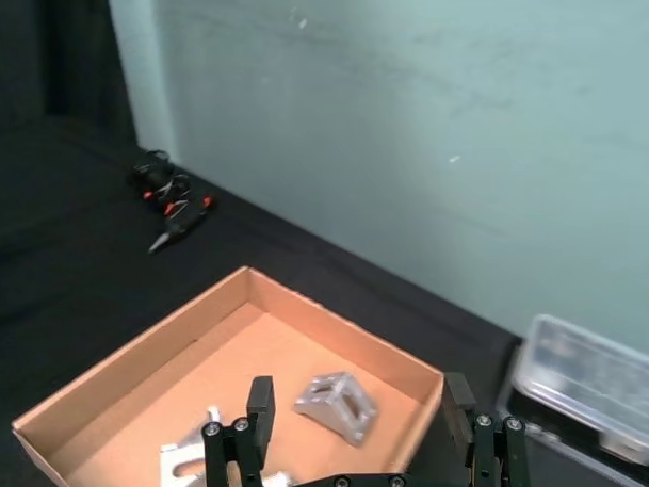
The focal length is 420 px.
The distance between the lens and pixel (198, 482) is 11 inches.
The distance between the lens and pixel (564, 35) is 20 inches.
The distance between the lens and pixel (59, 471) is 10 inches.
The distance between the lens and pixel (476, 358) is 15 inches.
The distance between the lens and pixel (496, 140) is 24 inches.
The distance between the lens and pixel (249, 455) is 5 inches.
